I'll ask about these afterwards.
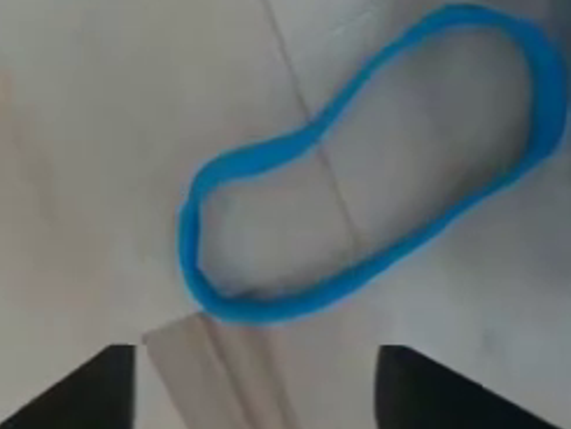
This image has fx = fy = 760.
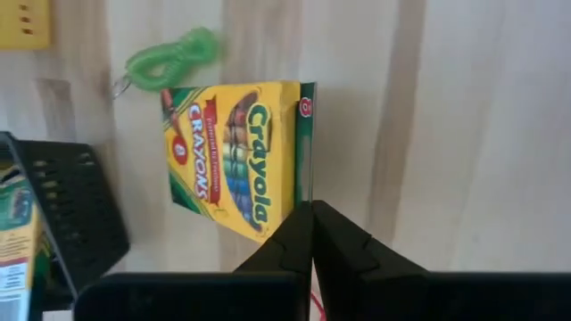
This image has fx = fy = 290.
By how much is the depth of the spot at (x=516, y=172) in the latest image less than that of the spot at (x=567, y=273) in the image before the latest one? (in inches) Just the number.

1.1

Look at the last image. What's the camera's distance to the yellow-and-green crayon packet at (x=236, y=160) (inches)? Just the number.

5.0

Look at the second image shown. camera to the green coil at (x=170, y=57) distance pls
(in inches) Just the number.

6.8

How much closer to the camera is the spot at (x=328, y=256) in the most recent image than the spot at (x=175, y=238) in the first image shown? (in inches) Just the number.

2.2

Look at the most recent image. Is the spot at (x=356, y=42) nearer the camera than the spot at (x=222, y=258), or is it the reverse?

spot at (x=356, y=42)

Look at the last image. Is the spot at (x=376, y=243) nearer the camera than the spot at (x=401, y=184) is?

yes

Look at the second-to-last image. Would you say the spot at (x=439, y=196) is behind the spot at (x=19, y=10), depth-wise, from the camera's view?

yes

